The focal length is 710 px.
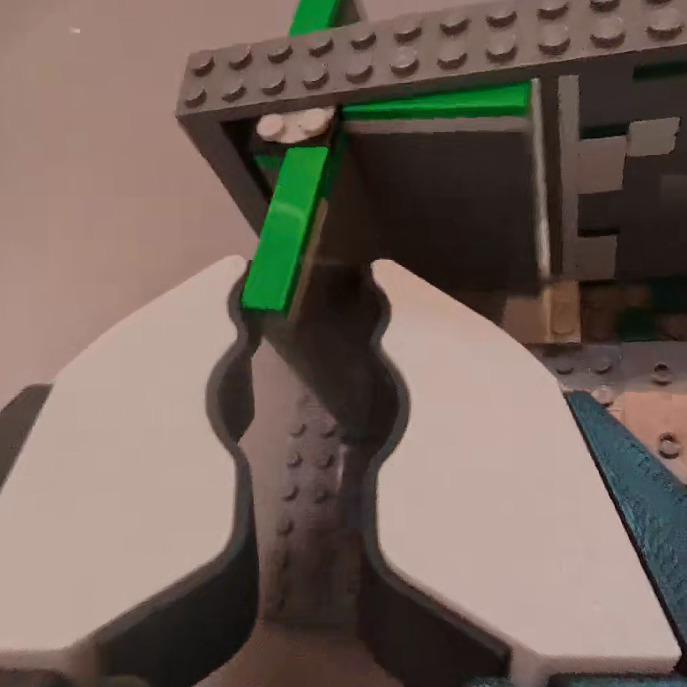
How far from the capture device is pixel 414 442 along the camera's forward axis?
0.285ft

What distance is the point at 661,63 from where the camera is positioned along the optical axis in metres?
0.108

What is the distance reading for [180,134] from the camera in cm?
21.9

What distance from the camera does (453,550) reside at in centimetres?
7.4

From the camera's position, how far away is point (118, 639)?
0.064 metres

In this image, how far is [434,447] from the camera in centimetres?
8.6
